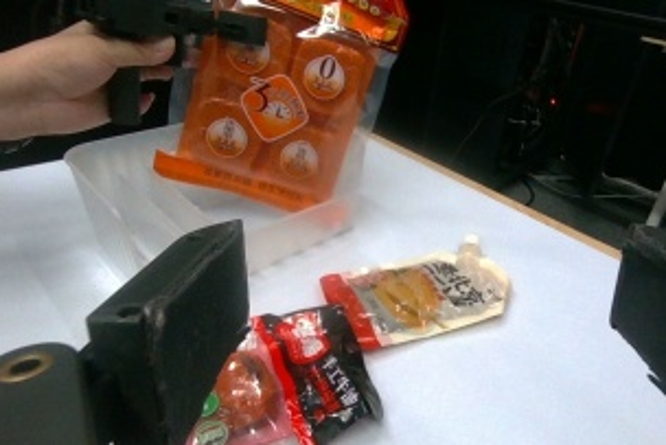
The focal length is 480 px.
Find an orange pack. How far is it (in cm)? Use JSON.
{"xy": [285, 99], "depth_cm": 43.5}
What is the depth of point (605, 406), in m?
0.337
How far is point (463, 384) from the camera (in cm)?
34.2
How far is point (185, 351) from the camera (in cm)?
7.2
